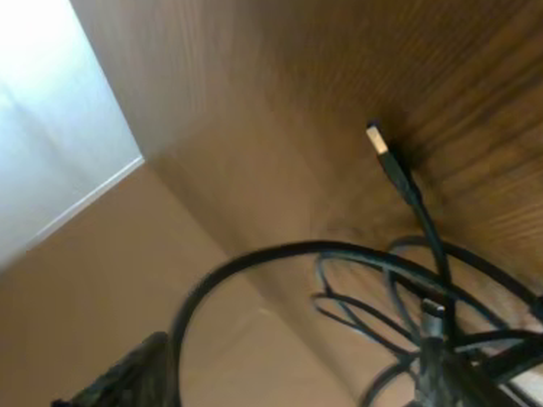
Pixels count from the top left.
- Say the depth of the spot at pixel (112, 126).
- Close to 85 cm.
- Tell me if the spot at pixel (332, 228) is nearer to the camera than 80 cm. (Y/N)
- Y
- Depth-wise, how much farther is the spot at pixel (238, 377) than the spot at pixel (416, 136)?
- 78 cm.
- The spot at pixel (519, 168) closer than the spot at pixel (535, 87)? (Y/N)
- N
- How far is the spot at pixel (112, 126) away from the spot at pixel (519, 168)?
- Looks like 80 cm.
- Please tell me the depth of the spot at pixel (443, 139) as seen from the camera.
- Its depth is about 17 cm.
